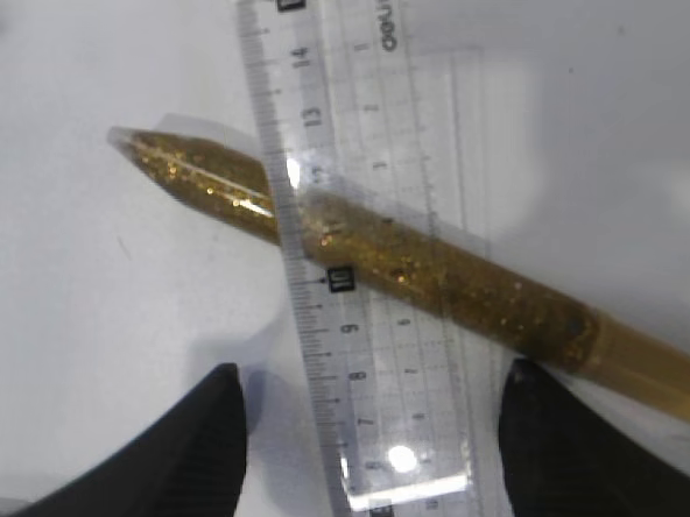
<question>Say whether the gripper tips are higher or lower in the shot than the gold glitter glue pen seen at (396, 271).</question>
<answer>lower</answer>
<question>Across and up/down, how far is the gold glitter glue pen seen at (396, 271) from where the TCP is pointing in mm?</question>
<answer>right 5 mm and up 26 mm</answer>
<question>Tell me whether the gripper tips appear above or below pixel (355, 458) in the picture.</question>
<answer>above</answer>
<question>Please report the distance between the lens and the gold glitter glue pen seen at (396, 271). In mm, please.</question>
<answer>107 mm</answer>
